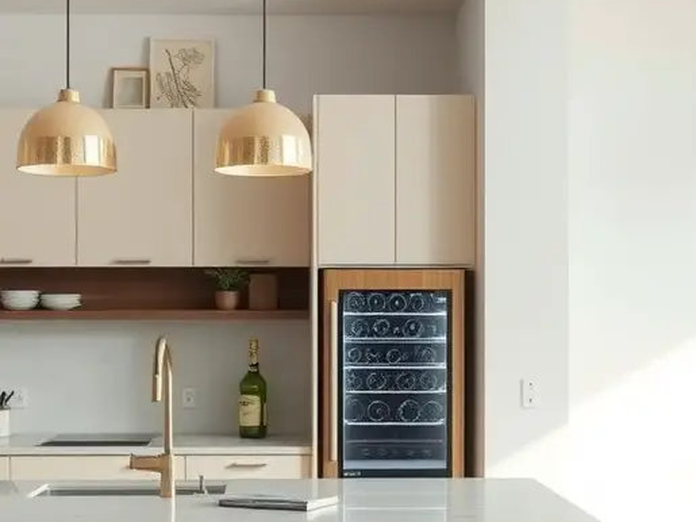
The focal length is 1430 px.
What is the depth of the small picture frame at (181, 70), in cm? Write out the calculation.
Edges: (181, 39), (181, 108)
Actual span ≈ 30.9 cm
Span in the image = 108 - 39 = 69 px
Distance from the camera = focal length * actual span / span in the image = 1430 * 30.9 / 69 = 640.4 cm
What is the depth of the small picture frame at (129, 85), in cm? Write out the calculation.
Edges: (129, 66), (129, 109)
Actual span ≈ 19.1 cm
Span in the image = 109 - 66 = 43 px
Distance from the camera = focal length * actual span / span in the image = 1430 * 19.1 / 43 = 635.2 cm
